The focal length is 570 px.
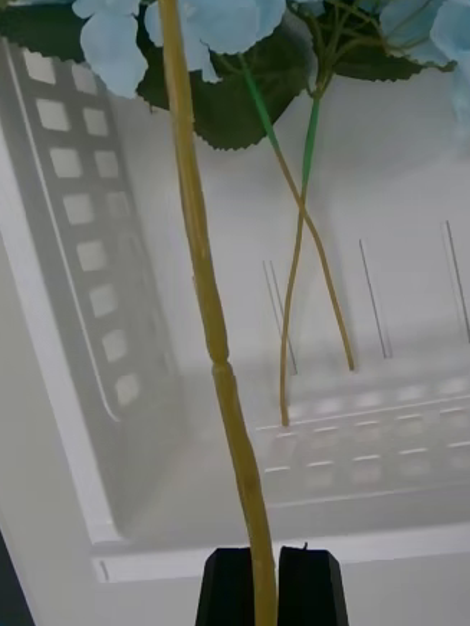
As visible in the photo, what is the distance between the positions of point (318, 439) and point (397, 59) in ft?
0.71

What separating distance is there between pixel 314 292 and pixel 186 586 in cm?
24.2

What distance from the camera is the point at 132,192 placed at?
1.159ft

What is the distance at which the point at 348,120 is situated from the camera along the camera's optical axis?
0.32 metres

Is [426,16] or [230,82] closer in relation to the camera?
[426,16]

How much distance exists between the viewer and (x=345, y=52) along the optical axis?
0.935 feet

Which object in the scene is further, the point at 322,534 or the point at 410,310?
the point at 410,310

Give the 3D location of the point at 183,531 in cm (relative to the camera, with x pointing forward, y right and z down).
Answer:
(28.5, -2.5, 10.7)

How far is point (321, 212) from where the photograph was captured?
1.080 ft

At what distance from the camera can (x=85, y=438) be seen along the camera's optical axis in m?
0.28

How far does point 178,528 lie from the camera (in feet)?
0.95

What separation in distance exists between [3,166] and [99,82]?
0.353 feet

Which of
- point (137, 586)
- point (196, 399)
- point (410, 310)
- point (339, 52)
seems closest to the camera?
point (339, 52)

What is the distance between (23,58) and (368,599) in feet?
1.28

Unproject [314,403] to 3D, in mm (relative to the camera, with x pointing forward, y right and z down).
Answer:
(354, 50, 56)

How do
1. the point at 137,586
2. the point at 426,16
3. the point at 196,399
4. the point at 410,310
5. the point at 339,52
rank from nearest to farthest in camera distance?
1. the point at 426,16
2. the point at 339,52
3. the point at 410,310
4. the point at 196,399
5. the point at 137,586

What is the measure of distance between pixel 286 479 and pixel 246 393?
0.07m

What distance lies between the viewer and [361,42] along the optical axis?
27.6 cm

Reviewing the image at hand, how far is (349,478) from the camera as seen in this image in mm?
288

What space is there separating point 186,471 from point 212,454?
2.0 cm

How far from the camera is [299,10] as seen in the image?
0.28 m

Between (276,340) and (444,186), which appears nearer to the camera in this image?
(444,186)

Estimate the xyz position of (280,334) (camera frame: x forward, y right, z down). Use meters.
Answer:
(0.351, 0.029, 0.013)
